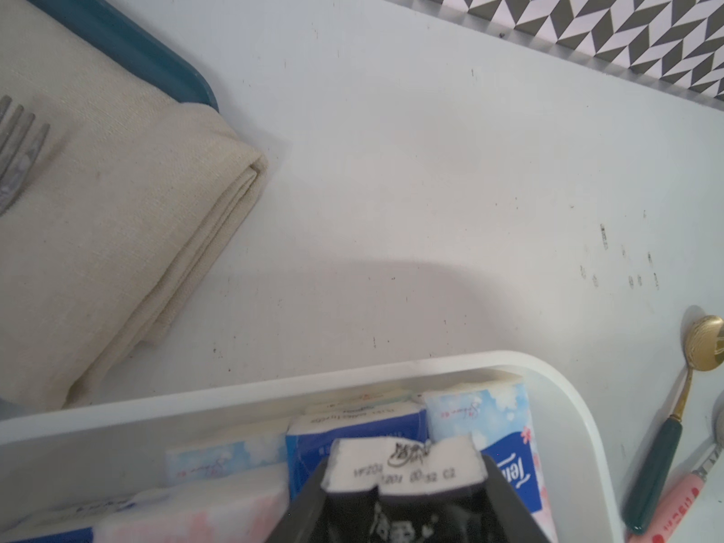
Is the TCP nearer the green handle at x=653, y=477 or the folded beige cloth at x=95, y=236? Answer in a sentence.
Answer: Pretty sure it's the folded beige cloth.
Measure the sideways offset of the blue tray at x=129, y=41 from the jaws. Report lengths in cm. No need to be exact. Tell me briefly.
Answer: Looks like 15 centimetres left.
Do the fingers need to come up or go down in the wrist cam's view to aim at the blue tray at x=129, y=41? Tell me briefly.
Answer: Up in the wrist-cam view.
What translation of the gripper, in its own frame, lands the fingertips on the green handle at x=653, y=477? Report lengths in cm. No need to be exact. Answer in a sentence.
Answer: It's 20 centimetres right, 13 centimetres down and 8 centimetres forward in the gripper's frame.
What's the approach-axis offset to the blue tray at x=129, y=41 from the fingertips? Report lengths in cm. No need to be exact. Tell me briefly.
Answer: Around 15 centimetres to go.
